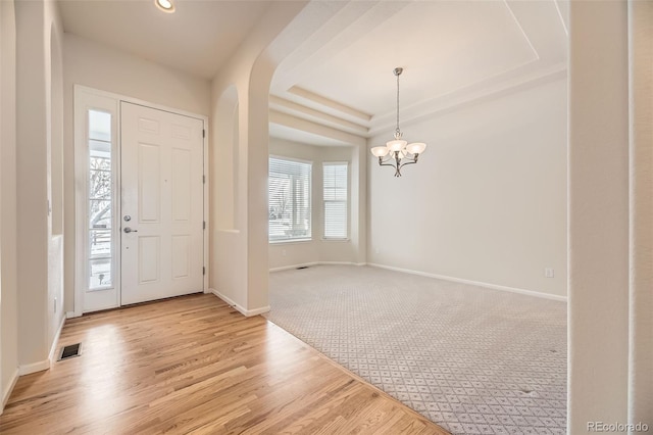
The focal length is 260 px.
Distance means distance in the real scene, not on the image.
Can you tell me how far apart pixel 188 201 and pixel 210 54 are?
187 centimetres

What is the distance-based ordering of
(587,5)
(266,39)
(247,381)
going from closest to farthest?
(587,5) → (247,381) → (266,39)

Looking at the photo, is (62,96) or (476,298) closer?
(62,96)

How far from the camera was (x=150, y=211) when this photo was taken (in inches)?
132

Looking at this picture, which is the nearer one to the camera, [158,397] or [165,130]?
[158,397]

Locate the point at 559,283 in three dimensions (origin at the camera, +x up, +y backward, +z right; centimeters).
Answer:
(-89, -357, 315)

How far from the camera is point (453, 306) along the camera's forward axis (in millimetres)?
3314

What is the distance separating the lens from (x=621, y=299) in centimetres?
87

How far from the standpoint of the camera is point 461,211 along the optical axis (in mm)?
4539

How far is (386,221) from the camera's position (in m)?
5.74

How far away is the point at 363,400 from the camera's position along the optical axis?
1595mm

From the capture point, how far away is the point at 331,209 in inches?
247

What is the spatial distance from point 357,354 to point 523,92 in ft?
14.0

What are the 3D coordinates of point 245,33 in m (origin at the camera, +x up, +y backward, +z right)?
(1.99, -2.86, -0.88)

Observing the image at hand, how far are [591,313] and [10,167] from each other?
3.15 metres

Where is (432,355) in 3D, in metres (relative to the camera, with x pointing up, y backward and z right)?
(-1.11, -2.12, 0.85)

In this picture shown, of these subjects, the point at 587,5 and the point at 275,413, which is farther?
the point at 275,413

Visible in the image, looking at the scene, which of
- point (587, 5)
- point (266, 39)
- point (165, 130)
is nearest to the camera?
point (587, 5)

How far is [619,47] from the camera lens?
2.84 feet

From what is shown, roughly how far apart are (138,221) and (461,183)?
4.85 metres

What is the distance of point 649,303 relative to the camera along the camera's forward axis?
811 millimetres

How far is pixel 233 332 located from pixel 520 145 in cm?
453

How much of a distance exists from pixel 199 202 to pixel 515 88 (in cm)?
479
